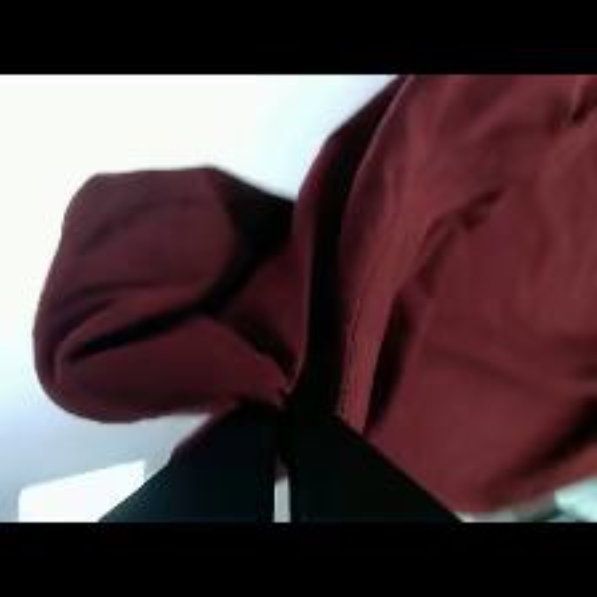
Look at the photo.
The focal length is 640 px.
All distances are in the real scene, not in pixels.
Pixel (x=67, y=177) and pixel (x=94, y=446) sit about 0.107 m from each other.
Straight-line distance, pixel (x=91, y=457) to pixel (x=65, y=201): 0.104 m.
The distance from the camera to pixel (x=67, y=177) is 0.205 m.
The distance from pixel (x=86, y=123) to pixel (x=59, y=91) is 0.012 m.
